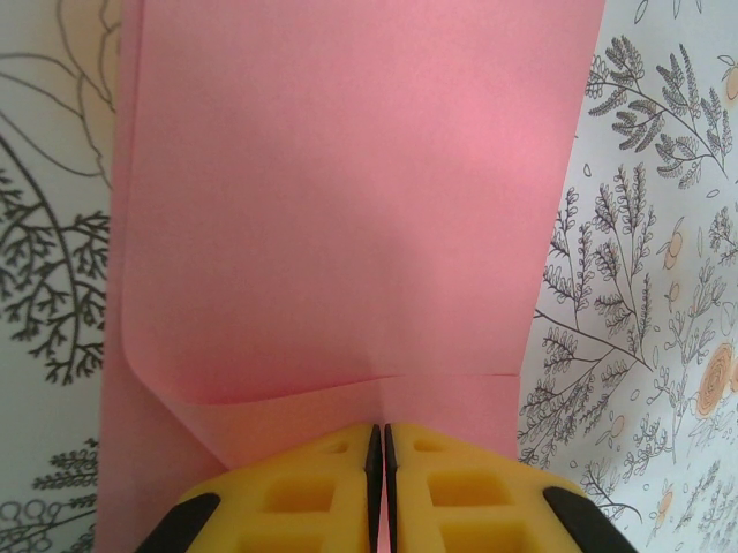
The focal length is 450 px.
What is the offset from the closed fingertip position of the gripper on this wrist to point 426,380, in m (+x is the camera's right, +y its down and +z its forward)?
(0.010, -0.011, 0.008)

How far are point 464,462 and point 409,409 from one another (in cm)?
3.0

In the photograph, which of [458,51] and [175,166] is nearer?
[175,166]

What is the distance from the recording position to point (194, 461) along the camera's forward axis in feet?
0.242

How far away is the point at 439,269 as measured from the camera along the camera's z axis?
0.097 metres

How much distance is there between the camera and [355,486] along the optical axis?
2.53 inches

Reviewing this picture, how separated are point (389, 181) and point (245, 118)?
0.095 feet

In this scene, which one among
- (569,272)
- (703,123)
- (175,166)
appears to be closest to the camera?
(175,166)

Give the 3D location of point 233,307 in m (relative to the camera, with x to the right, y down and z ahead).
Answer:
(-0.023, 0.005, 0.073)

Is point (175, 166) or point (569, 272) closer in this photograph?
point (175, 166)

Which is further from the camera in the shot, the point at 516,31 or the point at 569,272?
the point at 569,272

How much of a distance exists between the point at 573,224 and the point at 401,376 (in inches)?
2.50

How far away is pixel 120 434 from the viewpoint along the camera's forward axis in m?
0.066

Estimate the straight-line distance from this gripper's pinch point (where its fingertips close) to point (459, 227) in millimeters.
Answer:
48

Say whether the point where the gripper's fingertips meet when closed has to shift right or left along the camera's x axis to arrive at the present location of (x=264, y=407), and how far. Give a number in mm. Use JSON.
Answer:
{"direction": "left", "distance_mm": 21}

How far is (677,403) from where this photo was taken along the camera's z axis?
7.78 inches

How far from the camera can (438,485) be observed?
70mm

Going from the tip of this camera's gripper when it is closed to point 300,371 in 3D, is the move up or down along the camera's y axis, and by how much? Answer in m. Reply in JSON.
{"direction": "up", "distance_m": 0.017}

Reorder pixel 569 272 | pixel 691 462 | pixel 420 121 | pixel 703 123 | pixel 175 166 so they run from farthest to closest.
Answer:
1. pixel 691 462
2. pixel 703 123
3. pixel 569 272
4. pixel 420 121
5. pixel 175 166

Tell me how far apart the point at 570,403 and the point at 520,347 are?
0.126 feet

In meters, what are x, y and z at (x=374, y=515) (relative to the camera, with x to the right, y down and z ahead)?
(0.000, 0.039, 0.073)

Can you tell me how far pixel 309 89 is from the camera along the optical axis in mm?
72

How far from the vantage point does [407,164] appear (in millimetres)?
87

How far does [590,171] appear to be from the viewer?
119mm

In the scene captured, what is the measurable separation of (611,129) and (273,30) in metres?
0.096

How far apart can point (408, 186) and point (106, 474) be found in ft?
0.228

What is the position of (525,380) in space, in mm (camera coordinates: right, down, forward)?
(42, 29, 123)
